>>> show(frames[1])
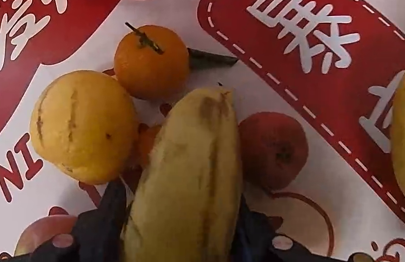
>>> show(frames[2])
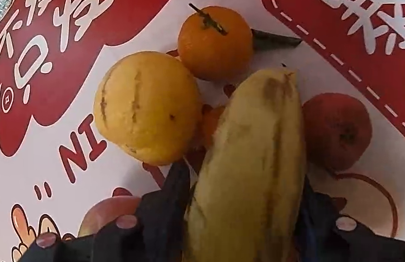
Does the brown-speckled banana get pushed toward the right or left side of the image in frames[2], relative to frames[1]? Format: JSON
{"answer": "right"}

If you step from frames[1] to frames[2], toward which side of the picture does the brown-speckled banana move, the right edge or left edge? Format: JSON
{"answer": "right edge"}

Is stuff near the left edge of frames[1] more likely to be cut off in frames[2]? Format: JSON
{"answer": "no"}

